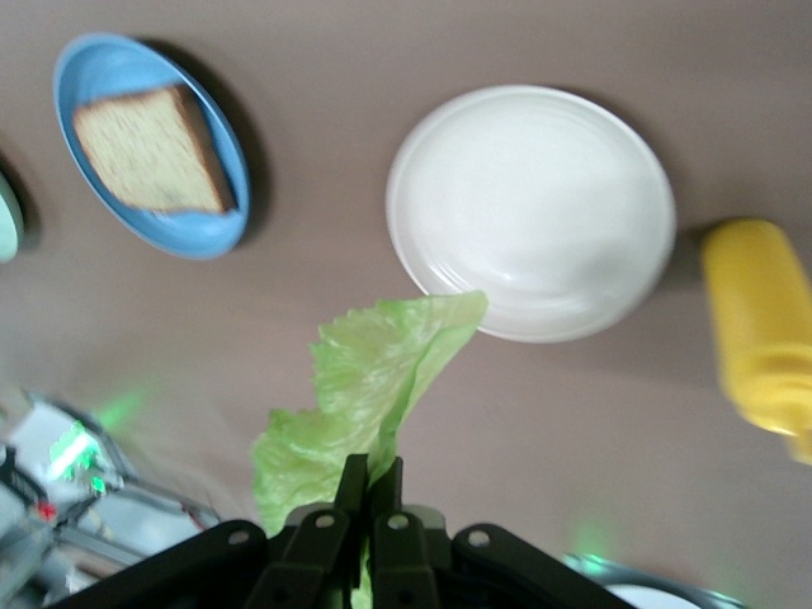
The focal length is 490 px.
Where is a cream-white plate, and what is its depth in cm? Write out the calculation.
Pixel: (534, 209)
Edge pixels: (412, 131), (649, 292)
Span in the image = √((649 − 412)² + (292 − 131)²) = 287 px
True span ≈ 20.0 cm
Depth = focal length × true span / span in the image = 490 × 20.0 / 287 = 34.1 cm
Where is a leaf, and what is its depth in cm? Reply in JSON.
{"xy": [374, 379], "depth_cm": 15.6}
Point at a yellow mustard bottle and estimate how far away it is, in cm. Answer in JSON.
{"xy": [759, 334], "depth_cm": 23.2}
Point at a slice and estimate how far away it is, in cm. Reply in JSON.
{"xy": [150, 150], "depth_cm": 42.1}
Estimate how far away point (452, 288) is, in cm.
41.7
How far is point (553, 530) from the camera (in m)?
0.598
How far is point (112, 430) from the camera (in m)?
0.899
